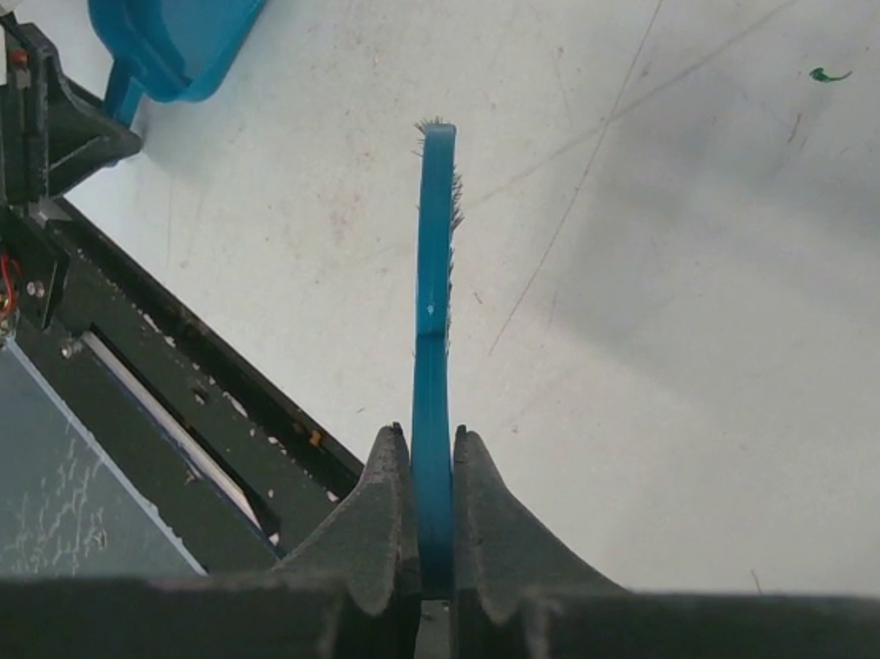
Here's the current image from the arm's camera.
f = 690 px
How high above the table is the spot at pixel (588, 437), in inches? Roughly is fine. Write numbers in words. Zero inches.
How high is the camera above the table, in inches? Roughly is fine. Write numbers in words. Eleven inches.
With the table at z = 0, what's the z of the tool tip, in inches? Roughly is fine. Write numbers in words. Six inches.
